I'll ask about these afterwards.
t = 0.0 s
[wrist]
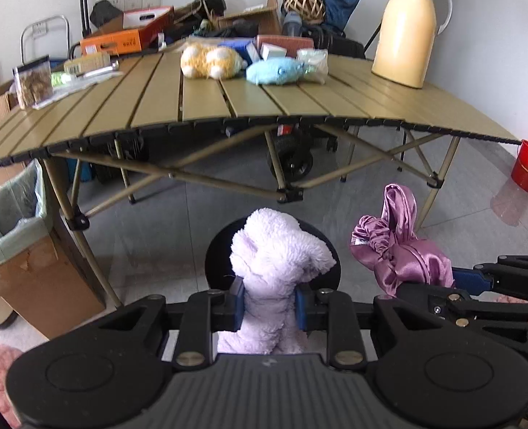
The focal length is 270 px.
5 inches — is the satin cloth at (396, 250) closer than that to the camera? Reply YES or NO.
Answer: NO
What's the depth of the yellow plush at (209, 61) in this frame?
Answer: 14.7 inches
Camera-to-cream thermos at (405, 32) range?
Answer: 18.1 inches
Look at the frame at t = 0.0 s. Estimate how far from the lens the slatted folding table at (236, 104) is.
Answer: 12.4 inches
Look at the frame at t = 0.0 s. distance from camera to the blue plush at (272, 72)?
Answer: 14.3 inches
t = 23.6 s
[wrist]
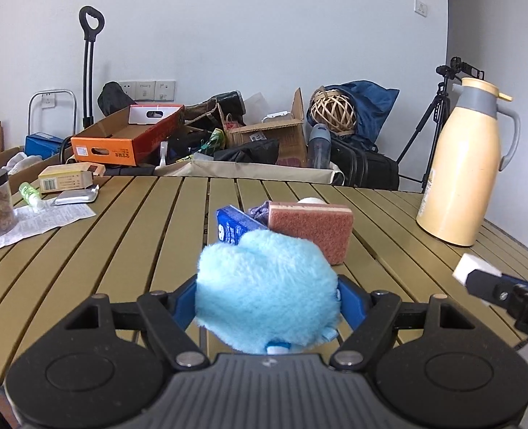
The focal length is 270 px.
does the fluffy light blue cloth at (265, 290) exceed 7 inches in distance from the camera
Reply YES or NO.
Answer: NO
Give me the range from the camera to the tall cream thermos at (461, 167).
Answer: 14.9 inches
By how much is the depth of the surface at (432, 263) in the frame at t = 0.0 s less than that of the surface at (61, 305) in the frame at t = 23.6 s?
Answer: 2.2 inches
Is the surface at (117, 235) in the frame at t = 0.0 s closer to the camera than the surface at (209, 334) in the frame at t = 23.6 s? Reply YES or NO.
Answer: NO
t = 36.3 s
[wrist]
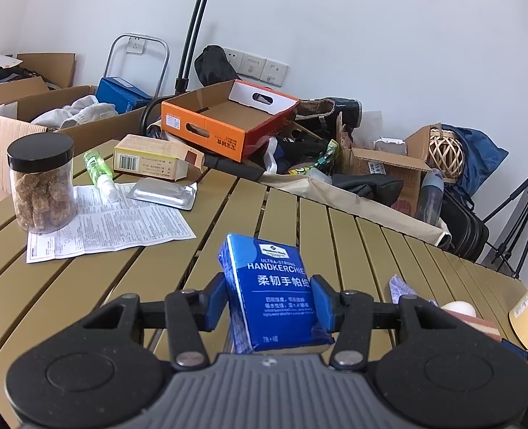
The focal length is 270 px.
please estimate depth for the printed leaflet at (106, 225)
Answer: 11.2 inches
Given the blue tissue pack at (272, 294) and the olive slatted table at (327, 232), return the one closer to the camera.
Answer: The blue tissue pack
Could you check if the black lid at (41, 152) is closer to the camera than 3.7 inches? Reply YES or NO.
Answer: NO
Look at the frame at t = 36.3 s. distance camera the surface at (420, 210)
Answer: 25.5 inches
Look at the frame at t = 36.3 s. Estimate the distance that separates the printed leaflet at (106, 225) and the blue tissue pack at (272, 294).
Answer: 9.8 inches
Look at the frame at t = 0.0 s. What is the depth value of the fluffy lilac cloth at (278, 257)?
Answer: 4.8 inches
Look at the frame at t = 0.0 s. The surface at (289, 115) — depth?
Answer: 11.7 inches
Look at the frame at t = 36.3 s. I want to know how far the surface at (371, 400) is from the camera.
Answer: 1.7 inches
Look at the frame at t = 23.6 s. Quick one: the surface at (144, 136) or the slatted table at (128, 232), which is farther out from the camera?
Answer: The surface at (144, 136)
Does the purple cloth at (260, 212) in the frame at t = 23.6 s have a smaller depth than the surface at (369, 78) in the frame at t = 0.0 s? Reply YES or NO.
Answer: YES
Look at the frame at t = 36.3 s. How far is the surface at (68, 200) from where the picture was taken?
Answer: 10.1 inches
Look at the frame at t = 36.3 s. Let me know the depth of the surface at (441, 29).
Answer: 28.1 inches
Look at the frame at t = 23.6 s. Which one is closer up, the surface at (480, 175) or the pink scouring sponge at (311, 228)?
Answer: The pink scouring sponge at (311, 228)
